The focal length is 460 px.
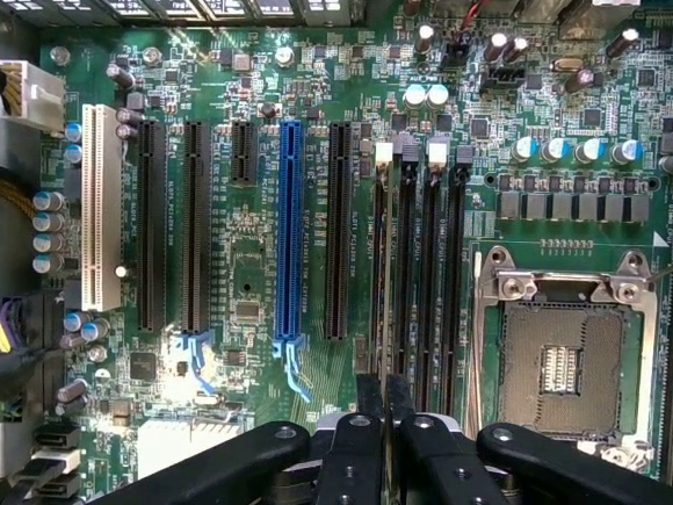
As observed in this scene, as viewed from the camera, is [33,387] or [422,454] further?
[33,387]

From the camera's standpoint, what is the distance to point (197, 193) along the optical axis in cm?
18.9

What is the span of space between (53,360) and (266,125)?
0.137m

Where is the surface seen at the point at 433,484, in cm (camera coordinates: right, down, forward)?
(1.8, 4.3, 8.3)

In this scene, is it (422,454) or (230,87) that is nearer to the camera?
(422,454)

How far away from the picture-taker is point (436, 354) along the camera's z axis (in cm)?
19.1

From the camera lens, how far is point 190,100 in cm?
19.8

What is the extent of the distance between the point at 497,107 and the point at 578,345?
0.344ft

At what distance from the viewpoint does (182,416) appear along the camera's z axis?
204 mm

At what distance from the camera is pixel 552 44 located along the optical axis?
0.185 metres

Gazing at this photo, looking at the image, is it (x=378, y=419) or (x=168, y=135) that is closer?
(x=378, y=419)

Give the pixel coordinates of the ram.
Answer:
[380, 265]

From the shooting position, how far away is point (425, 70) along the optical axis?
19.0 centimetres

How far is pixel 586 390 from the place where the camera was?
188 mm

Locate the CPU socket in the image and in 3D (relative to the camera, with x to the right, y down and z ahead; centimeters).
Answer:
(562, 365), at (9.5, 4.7, 18.9)

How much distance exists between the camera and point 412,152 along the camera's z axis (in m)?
0.174

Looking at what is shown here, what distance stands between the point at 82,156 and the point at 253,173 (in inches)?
2.70

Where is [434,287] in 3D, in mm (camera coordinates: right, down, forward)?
(41, 15, 190)

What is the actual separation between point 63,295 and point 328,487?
0.554 feet
